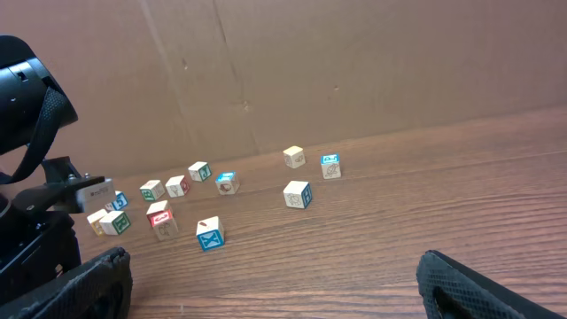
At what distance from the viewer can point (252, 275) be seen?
0.341m

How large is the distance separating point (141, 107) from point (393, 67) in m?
0.545

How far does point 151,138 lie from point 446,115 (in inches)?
25.70

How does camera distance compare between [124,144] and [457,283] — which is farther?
[124,144]

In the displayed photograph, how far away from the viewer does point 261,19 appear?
1.751 ft

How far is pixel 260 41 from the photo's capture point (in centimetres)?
55.1

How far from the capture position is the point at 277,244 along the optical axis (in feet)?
1.239

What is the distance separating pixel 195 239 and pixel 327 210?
0.657 feet

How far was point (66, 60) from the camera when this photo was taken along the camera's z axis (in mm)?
625

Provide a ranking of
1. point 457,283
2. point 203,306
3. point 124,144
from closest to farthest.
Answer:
point 457,283 → point 203,306 → point 124,144

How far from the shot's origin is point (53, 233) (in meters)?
0.217

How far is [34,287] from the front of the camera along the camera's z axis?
206 mm

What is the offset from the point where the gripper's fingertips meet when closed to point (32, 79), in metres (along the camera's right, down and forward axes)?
(-0.168, -0.088, 0.098)

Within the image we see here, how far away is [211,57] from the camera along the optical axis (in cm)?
57.7

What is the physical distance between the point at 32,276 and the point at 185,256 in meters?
0.209

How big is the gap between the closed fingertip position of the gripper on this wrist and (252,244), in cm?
30.8

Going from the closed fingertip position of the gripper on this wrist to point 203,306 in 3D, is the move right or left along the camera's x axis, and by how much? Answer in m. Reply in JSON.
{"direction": "left", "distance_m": 0.086}

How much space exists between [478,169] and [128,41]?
0.675m

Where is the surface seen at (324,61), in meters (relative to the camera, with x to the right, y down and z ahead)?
(0.084, -0.186, 0.553)

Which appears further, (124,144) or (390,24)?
(124,144)

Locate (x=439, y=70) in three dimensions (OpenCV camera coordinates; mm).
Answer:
(297, -165, 534)

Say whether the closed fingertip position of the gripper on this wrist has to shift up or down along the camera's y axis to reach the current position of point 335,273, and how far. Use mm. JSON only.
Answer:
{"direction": "down", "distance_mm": 91}

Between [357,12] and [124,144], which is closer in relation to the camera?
[357,12]

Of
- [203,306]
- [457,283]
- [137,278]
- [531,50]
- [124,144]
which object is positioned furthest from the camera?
[124,144]

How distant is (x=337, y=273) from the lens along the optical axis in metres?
0.313

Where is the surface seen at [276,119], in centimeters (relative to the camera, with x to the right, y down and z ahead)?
(-0.9, -8.4, 61.8)

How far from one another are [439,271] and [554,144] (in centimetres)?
50.7
